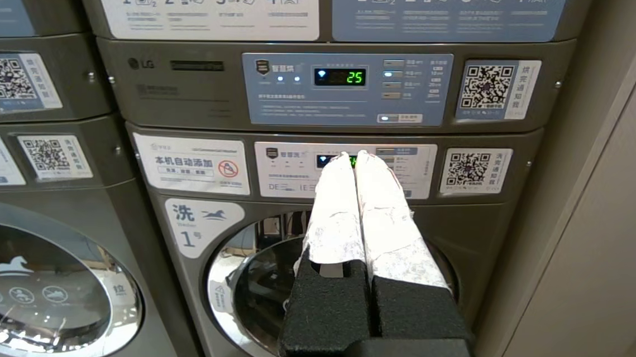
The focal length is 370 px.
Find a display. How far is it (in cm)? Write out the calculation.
Pixel: (339, 76)
Opposite edges: (314, 77), (365, 77)
Span in the image = 365 - 314 = 51 px
True span ≈ 6.9 cm
Distance from the camera = focal length · true span / span in the image = 370 · 6.9 / 51 = 50.1 cm
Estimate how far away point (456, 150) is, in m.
0.569
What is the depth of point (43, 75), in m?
0.551
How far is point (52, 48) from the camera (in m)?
0.533
